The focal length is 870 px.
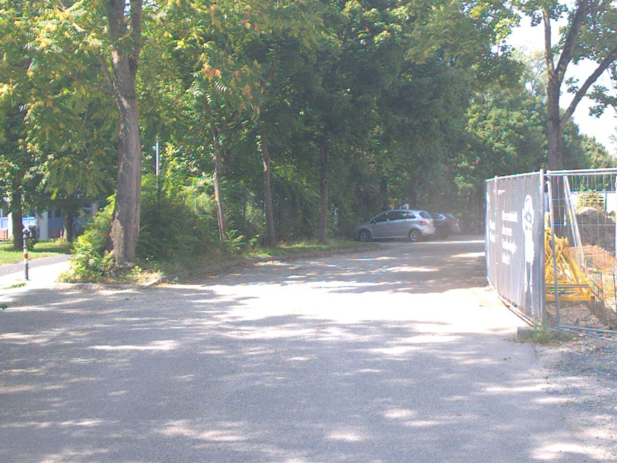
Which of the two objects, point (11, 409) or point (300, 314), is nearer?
point (11, 409)

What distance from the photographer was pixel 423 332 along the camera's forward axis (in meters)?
11.0

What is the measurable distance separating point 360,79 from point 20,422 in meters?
23.9

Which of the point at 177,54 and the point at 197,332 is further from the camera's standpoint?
the point at 177,54

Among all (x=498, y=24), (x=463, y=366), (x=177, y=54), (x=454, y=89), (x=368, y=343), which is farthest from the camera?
(x=454, y=89)

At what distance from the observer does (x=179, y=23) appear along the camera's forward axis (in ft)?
67.4

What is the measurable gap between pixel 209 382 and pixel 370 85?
70.9 feet

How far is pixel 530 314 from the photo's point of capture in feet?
37.6

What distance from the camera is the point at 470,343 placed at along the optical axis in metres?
10.1

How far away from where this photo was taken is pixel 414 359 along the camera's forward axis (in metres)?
9.14

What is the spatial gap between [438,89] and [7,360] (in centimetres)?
2430

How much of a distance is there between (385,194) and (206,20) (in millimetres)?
32580

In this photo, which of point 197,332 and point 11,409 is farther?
point 197,332

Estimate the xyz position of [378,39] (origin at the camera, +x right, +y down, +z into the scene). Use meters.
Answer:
(2.22, -5.76, 27.24)

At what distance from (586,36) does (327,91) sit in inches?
391

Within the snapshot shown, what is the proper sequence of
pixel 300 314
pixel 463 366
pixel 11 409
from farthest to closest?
1. pixel 300 314
2. pixel 463 366
3. pixel 11 409

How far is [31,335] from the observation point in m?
11.0

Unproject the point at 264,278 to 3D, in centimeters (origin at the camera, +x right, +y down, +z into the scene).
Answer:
(-95, 98, 1924)

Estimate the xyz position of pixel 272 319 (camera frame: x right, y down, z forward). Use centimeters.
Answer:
(-51, 121, 1258)

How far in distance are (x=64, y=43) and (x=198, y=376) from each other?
1069cm

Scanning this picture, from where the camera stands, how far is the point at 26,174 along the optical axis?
31.4 metres

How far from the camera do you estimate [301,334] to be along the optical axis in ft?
36.3

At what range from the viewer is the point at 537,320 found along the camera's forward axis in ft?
36.0
